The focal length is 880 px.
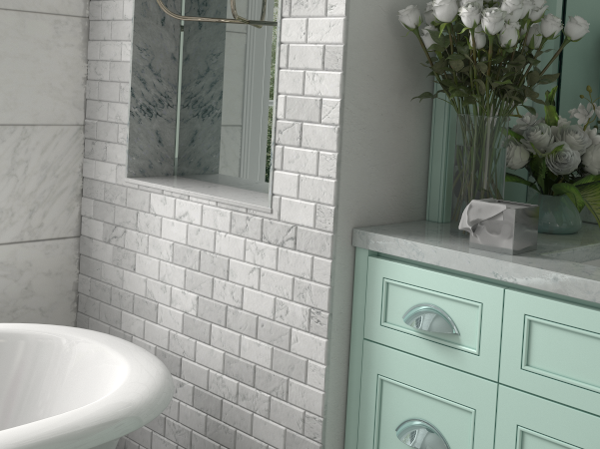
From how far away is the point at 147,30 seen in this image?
2.82 metres

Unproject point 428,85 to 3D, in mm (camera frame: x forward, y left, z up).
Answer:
(2381, -352, 379)

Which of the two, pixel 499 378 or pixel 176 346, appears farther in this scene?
pixel 176 346

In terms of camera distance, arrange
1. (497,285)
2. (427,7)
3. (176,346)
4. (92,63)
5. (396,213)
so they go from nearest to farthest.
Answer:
(497,285)
(427,7)
(396,213)
(176,346)
(92,63)

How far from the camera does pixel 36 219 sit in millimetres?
2979

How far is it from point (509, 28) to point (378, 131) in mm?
438

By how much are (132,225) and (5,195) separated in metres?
0.43

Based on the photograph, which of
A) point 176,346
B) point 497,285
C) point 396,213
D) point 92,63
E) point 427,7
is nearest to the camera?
point 497,285

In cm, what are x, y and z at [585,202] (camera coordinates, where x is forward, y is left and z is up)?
(219, -71, 6)

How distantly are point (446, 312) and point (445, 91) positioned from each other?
549 millimetres

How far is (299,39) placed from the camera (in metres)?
2.24

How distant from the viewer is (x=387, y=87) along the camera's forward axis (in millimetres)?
2266

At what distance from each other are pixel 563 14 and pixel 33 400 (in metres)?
1.88

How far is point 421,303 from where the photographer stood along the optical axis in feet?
6.96

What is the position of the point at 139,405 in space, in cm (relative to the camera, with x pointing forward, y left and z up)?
(209, 37, -41)

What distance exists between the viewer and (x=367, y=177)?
7.43 ft

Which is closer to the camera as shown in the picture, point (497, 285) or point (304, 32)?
point (497, 285)

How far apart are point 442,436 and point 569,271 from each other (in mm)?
522

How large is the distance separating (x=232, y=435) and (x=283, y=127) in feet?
2.91

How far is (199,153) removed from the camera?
288cm

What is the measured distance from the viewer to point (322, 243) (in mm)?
2235

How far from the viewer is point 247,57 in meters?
2.68

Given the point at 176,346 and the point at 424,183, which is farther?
the point at 176,346
